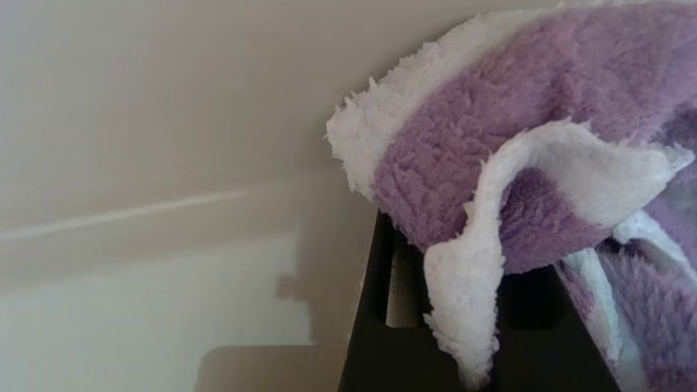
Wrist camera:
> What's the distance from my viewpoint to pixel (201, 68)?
12.7 centimetres.
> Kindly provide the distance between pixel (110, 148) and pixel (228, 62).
3.6 centimetres.
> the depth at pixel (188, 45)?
12.3 centimetres.
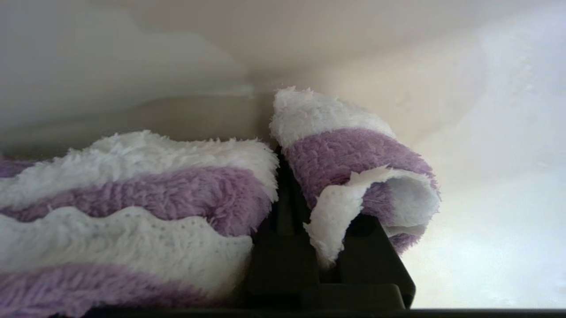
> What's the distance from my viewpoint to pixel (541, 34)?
12.9 centimetres.
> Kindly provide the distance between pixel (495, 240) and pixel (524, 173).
4.3 centimetres.
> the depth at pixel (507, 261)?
17.5 centimetres.
